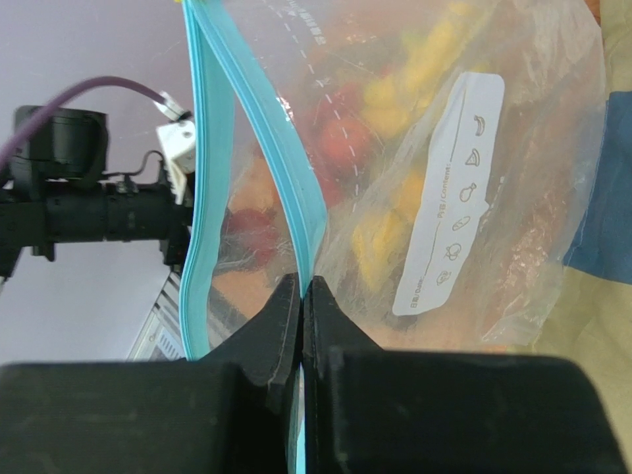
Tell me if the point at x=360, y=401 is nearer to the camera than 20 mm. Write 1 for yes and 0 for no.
0

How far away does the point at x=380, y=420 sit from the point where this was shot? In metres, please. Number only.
0.031

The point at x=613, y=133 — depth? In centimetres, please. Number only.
36.3

